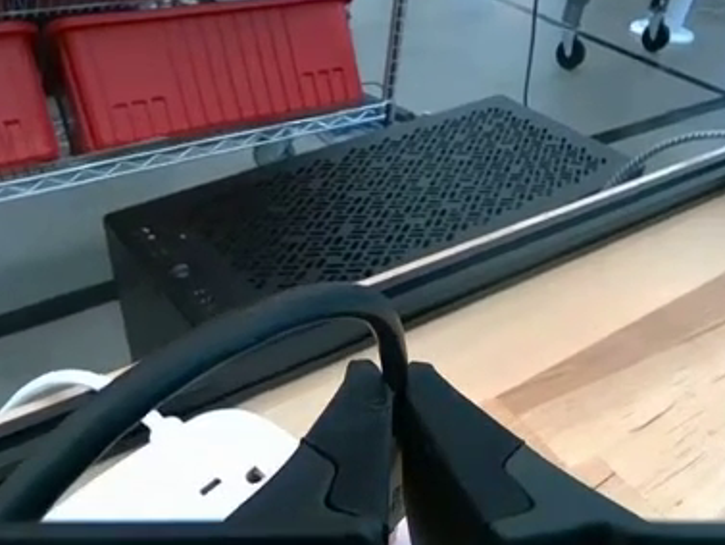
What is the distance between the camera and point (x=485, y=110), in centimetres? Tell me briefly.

I'd estimate 87.4 centimetres.

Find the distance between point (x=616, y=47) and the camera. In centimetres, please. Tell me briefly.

Maybe 273.0 centimetres.

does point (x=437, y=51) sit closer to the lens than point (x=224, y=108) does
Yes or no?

no

